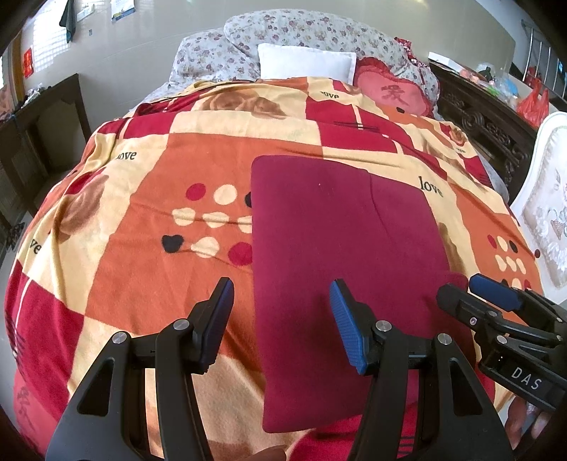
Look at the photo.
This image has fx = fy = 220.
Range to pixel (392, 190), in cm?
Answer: 21.6 cm
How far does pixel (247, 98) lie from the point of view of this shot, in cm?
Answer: 41.0 cm
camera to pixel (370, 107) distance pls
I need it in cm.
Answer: 52.1 cm
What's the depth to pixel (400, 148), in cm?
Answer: 31.5 cm
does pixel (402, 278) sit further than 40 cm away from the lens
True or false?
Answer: false
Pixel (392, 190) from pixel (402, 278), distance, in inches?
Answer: 4.1 in
